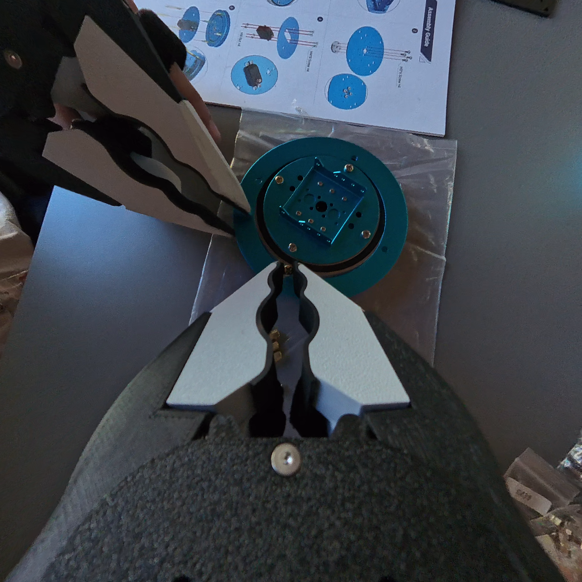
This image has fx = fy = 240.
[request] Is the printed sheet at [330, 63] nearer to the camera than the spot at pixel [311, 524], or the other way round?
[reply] the spot at pixel [311, 524]
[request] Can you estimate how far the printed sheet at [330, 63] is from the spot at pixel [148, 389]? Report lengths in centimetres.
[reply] 27.7 cm
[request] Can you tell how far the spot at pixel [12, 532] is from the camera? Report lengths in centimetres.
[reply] 15.3 cm
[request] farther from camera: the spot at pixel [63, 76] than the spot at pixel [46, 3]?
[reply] yes
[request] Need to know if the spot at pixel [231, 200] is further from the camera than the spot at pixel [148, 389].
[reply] yes
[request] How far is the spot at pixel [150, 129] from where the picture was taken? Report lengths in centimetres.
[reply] 12.4 cm
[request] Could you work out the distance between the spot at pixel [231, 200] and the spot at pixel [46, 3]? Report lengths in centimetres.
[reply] 9.9 cm
